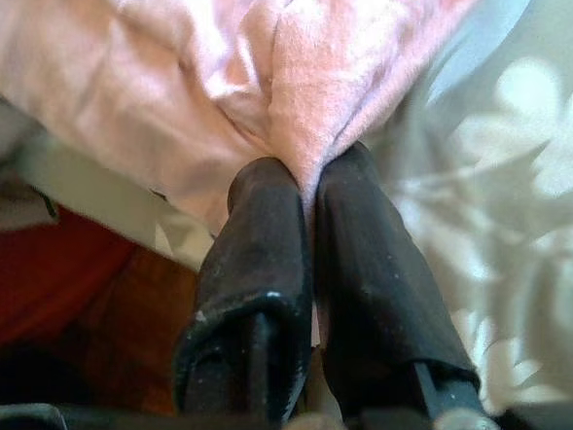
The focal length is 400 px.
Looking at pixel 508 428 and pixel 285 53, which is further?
pixel 285 53

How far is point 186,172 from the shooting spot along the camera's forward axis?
0.113 metres

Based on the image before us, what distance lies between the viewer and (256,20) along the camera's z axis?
0.091 meters

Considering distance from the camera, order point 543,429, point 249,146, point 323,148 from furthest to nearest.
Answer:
point 249,146 > point 323,148 > point 543,429

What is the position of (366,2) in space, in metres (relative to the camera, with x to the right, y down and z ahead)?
(0.016, -0.043, 0.078)

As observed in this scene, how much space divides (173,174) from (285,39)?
0.055m

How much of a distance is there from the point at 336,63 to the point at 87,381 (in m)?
0.967

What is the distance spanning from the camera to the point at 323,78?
0.077 m

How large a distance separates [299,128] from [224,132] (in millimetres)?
32

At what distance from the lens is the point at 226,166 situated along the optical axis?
0.336ft

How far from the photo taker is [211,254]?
0.069 m

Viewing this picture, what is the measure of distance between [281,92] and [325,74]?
0.41 inches

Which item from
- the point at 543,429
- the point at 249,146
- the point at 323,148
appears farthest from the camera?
the point at 249,146

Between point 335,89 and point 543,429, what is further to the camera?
point 335,89

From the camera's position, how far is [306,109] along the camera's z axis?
78 millimetres

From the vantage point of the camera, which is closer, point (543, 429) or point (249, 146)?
point (543, 429)

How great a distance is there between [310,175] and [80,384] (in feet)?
3.162

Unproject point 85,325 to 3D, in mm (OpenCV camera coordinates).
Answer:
(-434, 238, 837)

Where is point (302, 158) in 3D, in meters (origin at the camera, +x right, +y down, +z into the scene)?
(0.003, -0.011, 0.076)

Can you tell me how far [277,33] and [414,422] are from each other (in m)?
0.078

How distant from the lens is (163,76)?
11.3 centimetres

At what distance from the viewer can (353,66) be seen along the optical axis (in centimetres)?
7.7

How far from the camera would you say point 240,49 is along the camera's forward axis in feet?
0.317
